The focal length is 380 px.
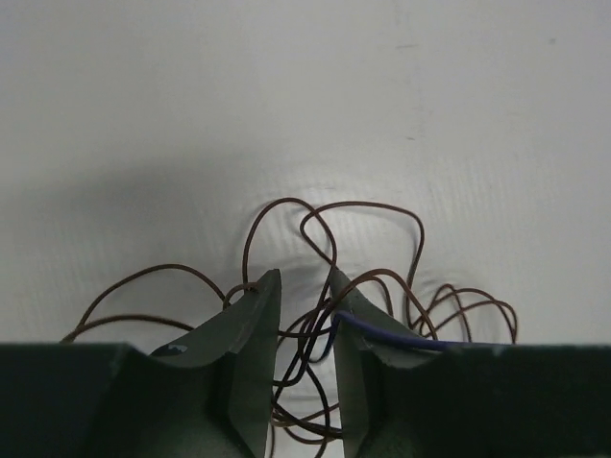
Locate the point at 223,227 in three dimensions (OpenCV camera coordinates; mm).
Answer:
(-35, -1, 156)

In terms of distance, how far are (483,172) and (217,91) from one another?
129mm

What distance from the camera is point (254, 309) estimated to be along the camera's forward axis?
100 mm

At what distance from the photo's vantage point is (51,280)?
141 millimetres

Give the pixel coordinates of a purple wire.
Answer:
[393,332]

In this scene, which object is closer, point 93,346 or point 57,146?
point 93,346

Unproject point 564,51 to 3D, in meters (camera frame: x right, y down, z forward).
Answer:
(0.131, -0.090, 0.191)

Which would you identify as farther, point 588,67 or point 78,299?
point 588,67

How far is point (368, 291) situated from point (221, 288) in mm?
65

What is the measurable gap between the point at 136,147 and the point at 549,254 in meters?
0.201

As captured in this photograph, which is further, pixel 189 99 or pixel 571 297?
pixel 571 297

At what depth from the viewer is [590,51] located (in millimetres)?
194

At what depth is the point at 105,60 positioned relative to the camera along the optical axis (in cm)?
14.6

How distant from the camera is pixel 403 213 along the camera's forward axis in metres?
0.173

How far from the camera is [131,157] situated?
0.148 meters

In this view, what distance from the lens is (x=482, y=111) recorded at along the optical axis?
182 millimetres

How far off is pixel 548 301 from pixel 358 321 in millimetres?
150

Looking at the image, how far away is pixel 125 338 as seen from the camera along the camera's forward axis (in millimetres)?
147
